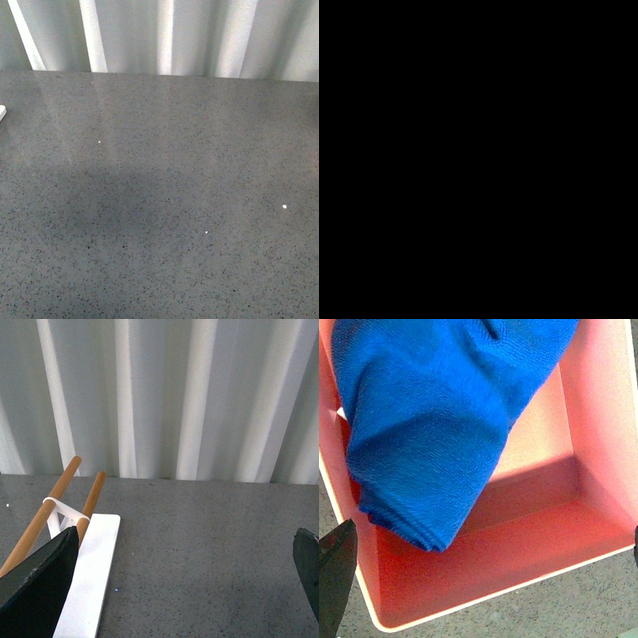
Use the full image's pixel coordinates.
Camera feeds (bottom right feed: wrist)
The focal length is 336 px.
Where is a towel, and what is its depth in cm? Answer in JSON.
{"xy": [446, 394], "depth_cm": 24.5}
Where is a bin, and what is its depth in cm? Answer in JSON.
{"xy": [605, 503], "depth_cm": 32.1}
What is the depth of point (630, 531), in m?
0.292
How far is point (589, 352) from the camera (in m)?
0.288
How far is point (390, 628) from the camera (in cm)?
24.7
